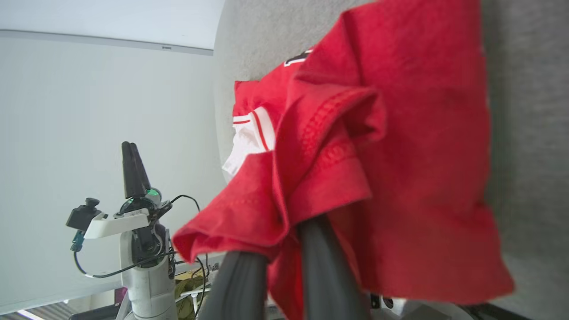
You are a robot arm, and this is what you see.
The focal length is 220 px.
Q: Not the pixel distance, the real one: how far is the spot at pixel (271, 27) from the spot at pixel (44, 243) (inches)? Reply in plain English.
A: The actual distance between the spot at pixel (271, 27) and the spot at pixel (44, 243) is close to 44.7 in.
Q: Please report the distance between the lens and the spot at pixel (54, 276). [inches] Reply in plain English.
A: The estimated depth of the spot at pixel (54, 276) from the camera is 28.6 in.
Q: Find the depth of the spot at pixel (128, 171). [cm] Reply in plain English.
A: From where the picture was taken, the spot at pixel (128, 171) is about 33.3 cm away.
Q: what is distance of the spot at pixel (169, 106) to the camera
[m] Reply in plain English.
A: The camera sees the spot at pixel (169, 106) at a depth of 0.995 m.
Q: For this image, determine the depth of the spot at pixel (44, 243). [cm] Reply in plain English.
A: The spot at pixel (44, 243) lies at roughly 76.8 cm from the camera.
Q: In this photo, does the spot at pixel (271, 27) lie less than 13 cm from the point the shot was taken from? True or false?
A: false
